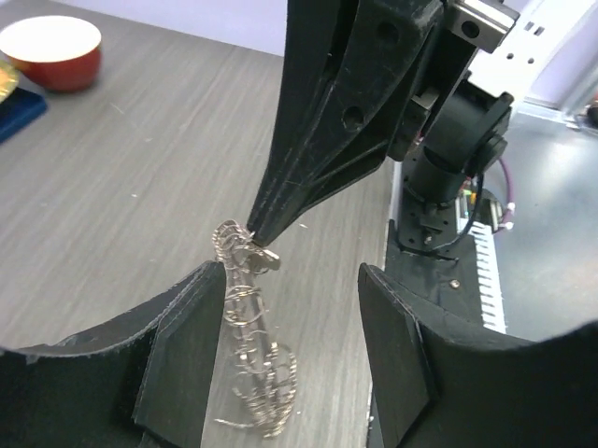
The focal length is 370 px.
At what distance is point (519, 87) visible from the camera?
33.3cm

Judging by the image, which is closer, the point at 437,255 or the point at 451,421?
the point at 451,421

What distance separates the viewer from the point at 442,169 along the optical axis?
1.317ft

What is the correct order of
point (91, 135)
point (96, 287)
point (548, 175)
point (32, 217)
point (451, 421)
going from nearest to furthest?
point (451, 421) → point (96, 287) → point (32, 217) → point (91, 135) → point (548, 175)

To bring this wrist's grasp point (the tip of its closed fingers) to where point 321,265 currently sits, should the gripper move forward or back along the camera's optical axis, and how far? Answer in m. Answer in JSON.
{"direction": "forward", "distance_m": 0.237}

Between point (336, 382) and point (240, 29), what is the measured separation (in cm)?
59.6

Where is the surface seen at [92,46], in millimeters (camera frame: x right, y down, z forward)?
(-274, -238, 480)

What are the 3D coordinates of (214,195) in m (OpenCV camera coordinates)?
(-0.099, -0.035, 0.426)

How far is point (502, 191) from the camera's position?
494 millimetres

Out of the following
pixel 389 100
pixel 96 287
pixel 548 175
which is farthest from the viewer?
pixel 548 175

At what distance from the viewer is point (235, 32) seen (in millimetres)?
645

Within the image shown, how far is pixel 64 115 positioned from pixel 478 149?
1.647ft

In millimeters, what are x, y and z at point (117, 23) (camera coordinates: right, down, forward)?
(-318, -353, 632)

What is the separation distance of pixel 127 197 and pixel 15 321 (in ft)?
0.518

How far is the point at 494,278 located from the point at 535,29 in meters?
0.248

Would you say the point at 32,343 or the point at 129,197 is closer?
the point at 32,343

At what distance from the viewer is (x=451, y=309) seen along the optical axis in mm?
371

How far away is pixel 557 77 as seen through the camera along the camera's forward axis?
614 millimetres

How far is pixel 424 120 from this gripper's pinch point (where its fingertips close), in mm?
84

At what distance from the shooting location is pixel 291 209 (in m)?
0.170

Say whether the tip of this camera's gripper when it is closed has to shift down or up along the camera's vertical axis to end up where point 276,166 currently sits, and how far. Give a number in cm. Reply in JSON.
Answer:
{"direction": "up", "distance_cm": 4.4}

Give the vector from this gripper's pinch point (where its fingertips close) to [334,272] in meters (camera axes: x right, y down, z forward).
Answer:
(0.039, 0.030, 0.234)

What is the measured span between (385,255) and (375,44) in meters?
0.314

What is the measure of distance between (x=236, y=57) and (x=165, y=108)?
17.9 cm

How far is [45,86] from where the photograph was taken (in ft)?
1.558

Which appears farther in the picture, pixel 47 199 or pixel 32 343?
pixel 47 199

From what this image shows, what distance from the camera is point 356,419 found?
300 mm
